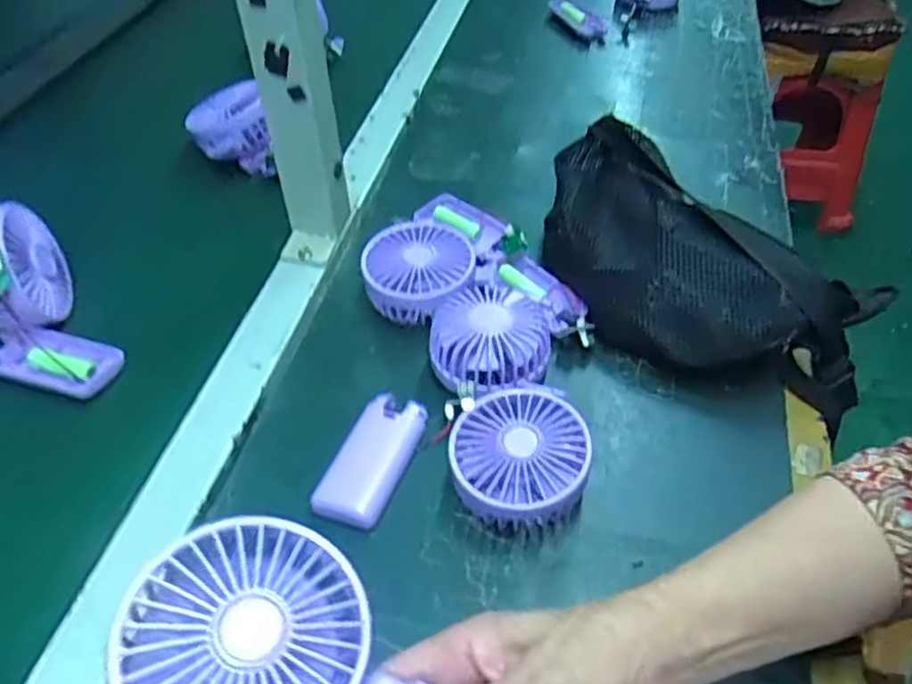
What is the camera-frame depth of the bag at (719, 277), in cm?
55.6
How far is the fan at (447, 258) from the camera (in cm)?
58.5
